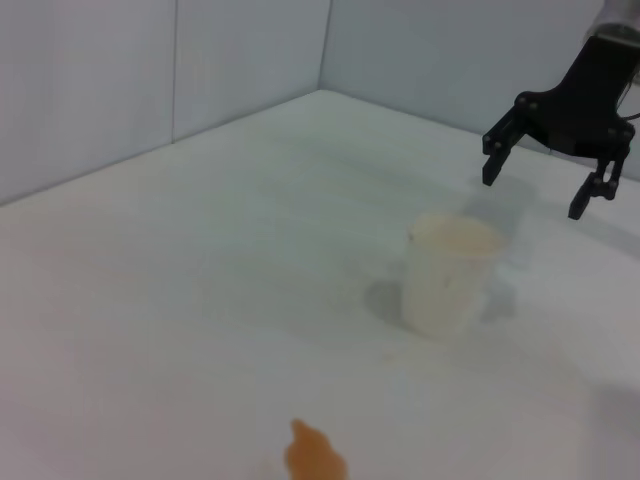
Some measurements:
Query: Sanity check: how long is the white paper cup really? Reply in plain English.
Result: The object referred to as the white paper cup is roughly 9.8 cm long.
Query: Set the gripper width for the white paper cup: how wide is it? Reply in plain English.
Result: The true width of the white paper cup is 6.4 cm.
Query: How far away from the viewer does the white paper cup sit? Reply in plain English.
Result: The white paper cup sits 45.9 cm from the camera.
